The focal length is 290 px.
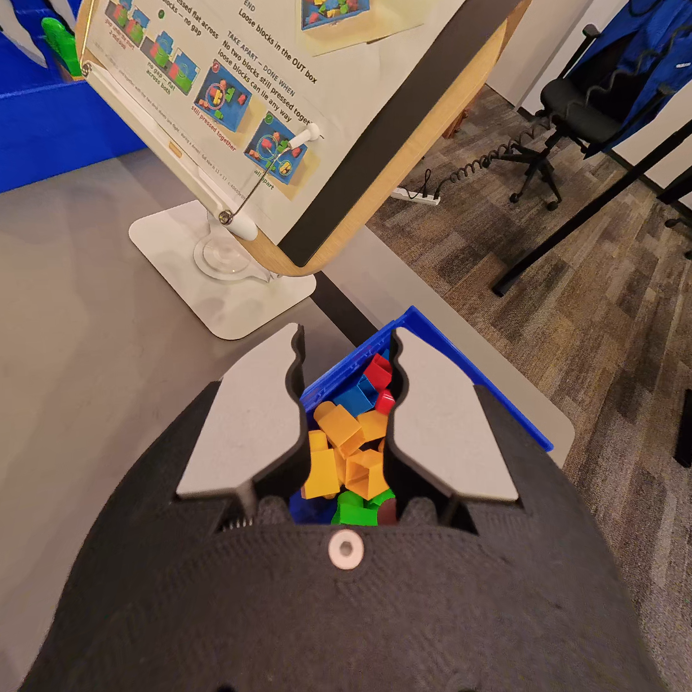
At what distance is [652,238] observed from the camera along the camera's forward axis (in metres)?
2.579

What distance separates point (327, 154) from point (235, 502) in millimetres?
230

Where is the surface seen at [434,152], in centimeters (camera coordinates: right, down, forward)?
(66.6, -145.5, 218.5)

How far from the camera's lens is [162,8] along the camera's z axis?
0.237 m

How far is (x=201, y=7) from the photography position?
8.94 inches

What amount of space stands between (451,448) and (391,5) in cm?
27.4

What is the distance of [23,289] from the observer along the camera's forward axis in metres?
0.326

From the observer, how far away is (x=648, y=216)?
108.17 inches

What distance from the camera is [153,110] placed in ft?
0.824

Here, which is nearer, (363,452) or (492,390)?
(363,452)

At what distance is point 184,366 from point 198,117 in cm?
24.3

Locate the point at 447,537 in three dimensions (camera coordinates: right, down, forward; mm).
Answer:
(18, 34, 52)

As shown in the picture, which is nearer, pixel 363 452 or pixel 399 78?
pixel 399 78

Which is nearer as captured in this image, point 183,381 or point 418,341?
point 418,341

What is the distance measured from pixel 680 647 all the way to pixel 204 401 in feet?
6.679

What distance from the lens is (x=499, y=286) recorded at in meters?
1.675

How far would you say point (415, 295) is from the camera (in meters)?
0.481

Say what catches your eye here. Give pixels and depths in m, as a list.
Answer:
- tabletop (75, 299): 0.336 m
- instruction board (262, 112): 0.224 m
